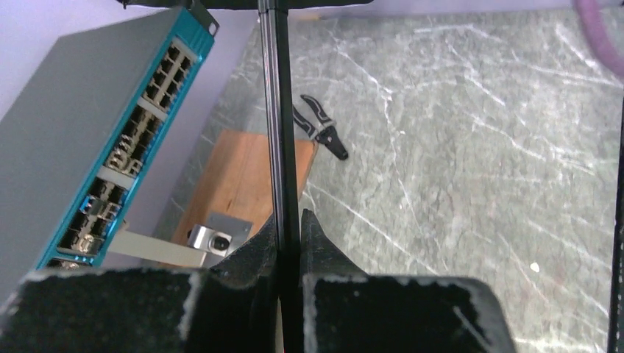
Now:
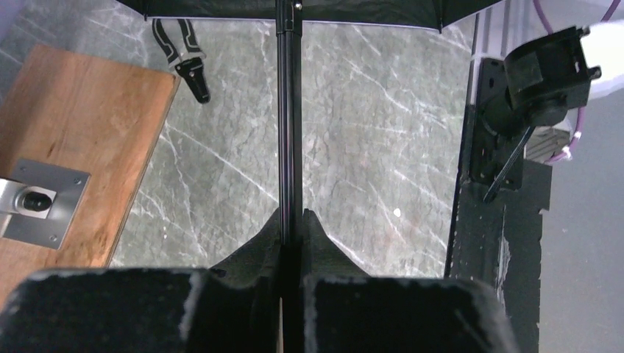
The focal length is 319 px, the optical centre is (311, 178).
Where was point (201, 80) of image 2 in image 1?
[338, 142]
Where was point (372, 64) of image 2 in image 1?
[496, 114]
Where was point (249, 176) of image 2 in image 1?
[377, 227]
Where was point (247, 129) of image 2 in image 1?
[374, 184]
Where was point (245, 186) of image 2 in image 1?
[373, 235]
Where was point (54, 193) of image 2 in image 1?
[230, 238]
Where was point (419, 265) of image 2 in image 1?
[569, 331]
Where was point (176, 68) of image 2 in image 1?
[316, 137]
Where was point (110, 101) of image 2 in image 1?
[268, 167]
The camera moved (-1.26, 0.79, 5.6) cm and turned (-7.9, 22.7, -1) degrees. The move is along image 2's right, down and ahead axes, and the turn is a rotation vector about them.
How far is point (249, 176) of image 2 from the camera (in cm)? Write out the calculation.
Match in image 1: (377, 227)
Lens distortion: small
With the camera's turn undone = (377, 227) rotated by (7.9, -22.7, 1) degrees = (248, 182)
Shift in y = 182 - 176 = 6 px, too small to triangulate
Depth ~ 43.3 cm
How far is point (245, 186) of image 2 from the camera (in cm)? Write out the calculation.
Match in image 1: (373, 235)
Lens distortion: small
With the camera's turn undone = (373, 235) rotated by (7.9, -22.7, 1) degrees = (244, 190)
Shift in y = 190 - 186 = 4 px, too small to triangulate
Depth ~ 43.0 cm
